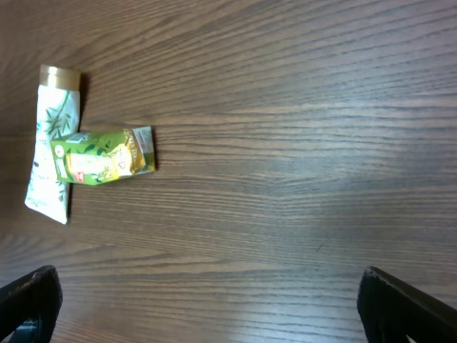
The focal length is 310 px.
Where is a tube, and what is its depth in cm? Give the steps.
Position in the image: (46, 200)
Edges: (45, 214), (62, 69)
Apparent size = sqrt((62 - 45)^2 + (214 - 69)^2) = 146 px
Physical size ≈ 20.6 cm
Depth = focal length * physical size / apparent size = 310 * 20.6 / 146 = 43.7 cm
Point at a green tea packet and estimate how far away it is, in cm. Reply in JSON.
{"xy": [99, 157], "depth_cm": 35.4}
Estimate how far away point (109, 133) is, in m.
0.371
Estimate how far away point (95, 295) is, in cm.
42.8
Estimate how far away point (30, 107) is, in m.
0.472
